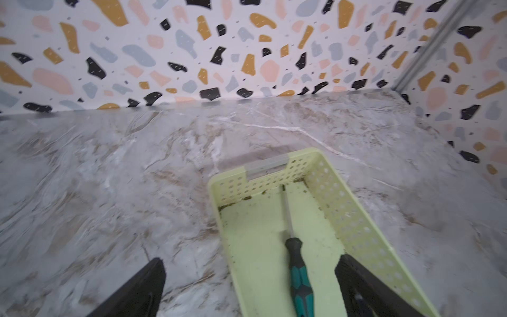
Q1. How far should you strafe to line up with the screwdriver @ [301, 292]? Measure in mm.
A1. right: 72

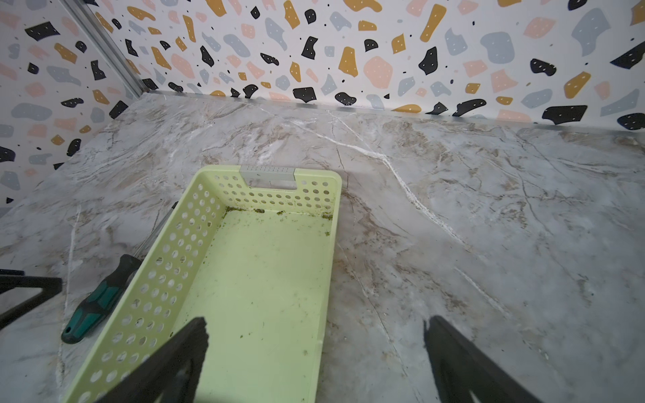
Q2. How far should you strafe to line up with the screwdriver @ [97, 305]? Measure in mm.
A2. left: 286

